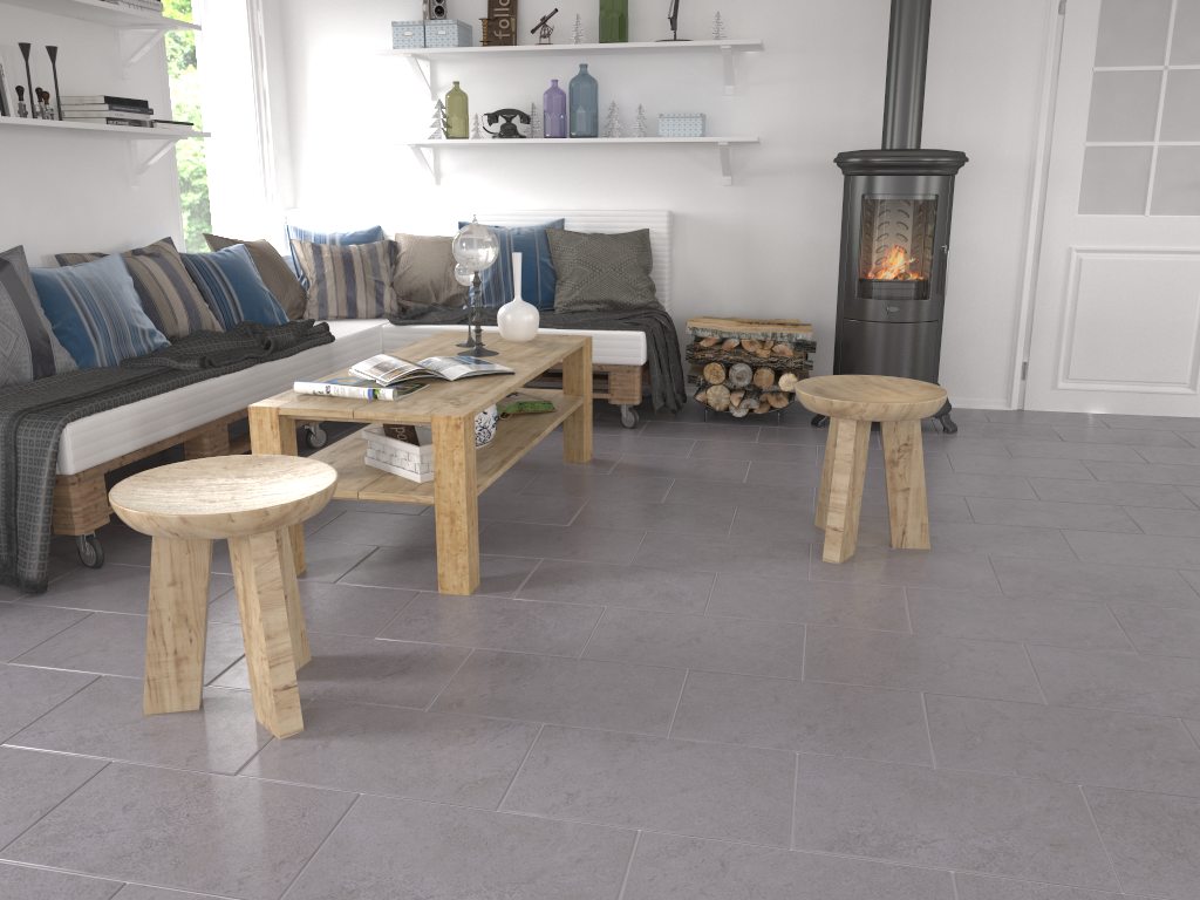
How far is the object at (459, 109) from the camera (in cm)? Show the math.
Edge pixels: (456, 80), (458, 138)
Physical size ≈ 28.0 cm
Size in the image = √((458 - 456)² + (138 - 80)²) = 58 px
Focal length ≈ 1040 px
Depth = focal length · physical size / size in the image = 1040 · 28.0 / 58 = 502.1 cm
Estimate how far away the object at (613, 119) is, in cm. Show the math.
Edge pixels: (615, 102), (611, 138)
Physical size ≈ 16.9 cm
Size in the image = √((615 - 611)² + (138 - 102)²) = 36 px
Depth = focal length · physical size / size in the image = 1040 · 16.9 / 36 = 488.2 cm
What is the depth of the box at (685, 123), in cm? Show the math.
Edge pixels: (658, 125), (705, 125)
Physical size ≈ 22.1 cm
Size in the image = 705 - 658 = 47 px
Depth = focal length · physical size / size in the image = 1040 · 22.1 / 47 = 489.0 cm
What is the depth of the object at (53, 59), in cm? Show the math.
Edge pixels: (50, 45), (63, 119)
Physical size ≈ 26.3 cm
Size in the image = √((63 - 50)² + (119 - 45)²) = 75 px
Depth = focal length · physical size / size in the image = 1040 · 26.3 / 75 = 364.7 cm
